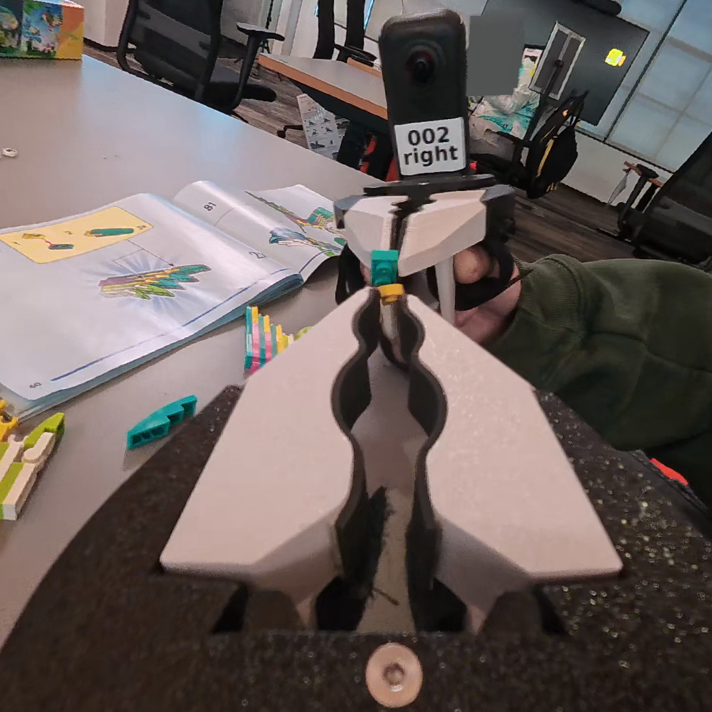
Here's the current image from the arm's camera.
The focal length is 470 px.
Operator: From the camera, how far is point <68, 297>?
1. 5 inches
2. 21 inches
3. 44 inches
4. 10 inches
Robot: 4.
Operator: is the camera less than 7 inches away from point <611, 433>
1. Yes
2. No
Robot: 2.
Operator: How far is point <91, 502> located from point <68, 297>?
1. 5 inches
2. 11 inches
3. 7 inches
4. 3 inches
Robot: 1.
